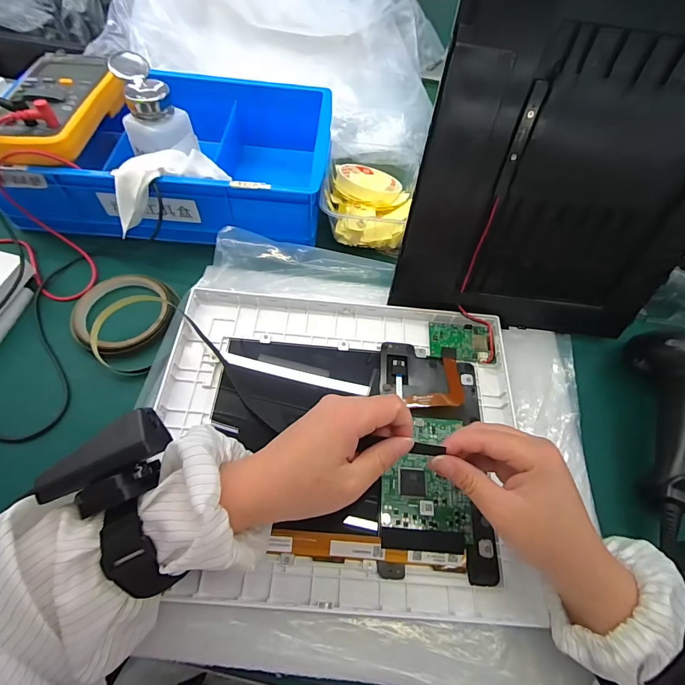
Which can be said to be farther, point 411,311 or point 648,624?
point 411,311

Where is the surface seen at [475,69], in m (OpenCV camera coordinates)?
(0.085, -0.174, 0.246)

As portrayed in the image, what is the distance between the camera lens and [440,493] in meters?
0.303

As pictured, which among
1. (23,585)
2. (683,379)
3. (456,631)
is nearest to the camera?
(23,585)

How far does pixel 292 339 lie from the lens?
14.74 inches

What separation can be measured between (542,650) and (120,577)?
28.3 cm

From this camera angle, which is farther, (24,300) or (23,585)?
(24,300)

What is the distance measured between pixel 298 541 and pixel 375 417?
4.84 inches

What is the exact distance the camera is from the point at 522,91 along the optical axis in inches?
9.95

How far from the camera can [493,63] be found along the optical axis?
0.243 meters

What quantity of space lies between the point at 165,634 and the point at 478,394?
0.297 m

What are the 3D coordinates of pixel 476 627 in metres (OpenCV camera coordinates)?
(0.095, 0.201, 0.272)

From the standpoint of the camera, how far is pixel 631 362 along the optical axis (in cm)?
39.5

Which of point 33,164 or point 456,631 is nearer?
point 456,631

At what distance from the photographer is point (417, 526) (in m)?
0.290

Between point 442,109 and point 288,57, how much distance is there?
0.489m

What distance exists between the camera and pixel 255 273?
42.3 centimetres

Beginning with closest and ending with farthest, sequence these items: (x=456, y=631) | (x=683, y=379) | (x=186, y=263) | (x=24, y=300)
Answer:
(x=456, y=631), (x=683, y=379), (x=24, y=300), (x=186, y=263)

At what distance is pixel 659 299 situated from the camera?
0.419 m

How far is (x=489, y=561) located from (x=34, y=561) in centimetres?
28.9

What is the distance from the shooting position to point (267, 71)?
57.8 cm

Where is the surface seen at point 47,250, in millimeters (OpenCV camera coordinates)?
(-344, -107, 450)

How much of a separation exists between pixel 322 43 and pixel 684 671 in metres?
0.844
